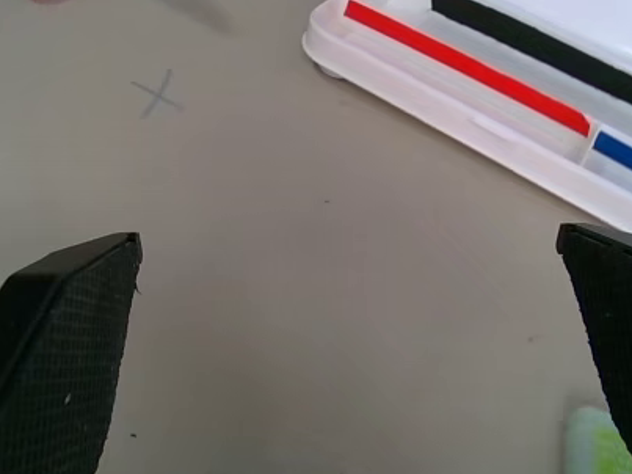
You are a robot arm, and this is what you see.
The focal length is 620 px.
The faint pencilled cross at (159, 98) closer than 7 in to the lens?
No.
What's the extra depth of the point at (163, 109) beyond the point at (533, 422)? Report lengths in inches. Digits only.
2.5
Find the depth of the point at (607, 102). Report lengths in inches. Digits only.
11.3
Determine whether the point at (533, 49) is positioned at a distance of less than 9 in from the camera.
No.
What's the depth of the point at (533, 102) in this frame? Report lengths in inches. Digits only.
10.6
